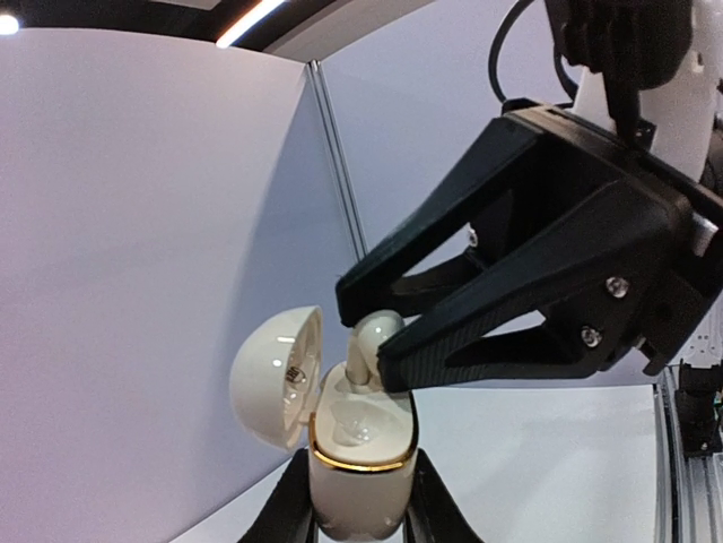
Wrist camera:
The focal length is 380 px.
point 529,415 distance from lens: 68.7 cm
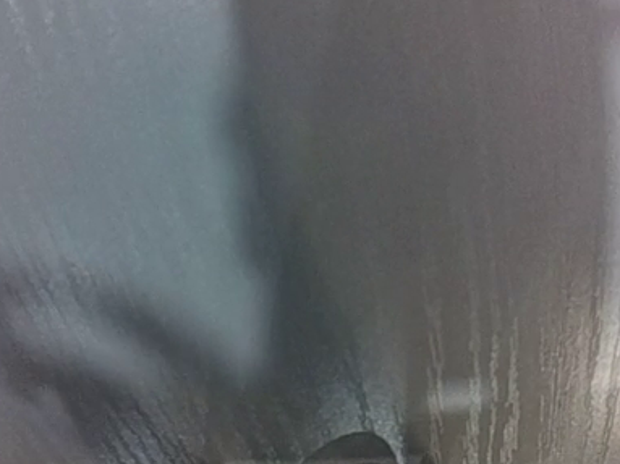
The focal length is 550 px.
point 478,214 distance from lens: 6.5 cm
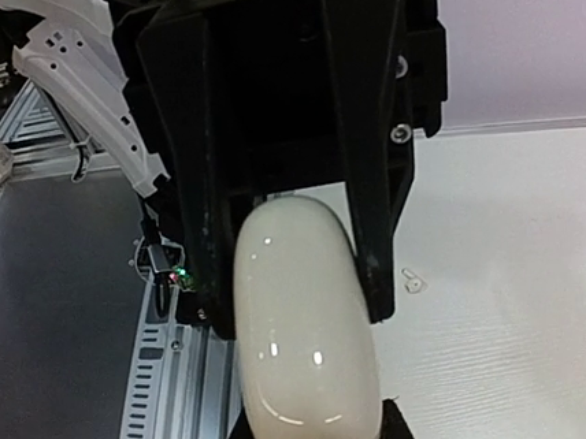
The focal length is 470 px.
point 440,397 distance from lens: 40.9 cm
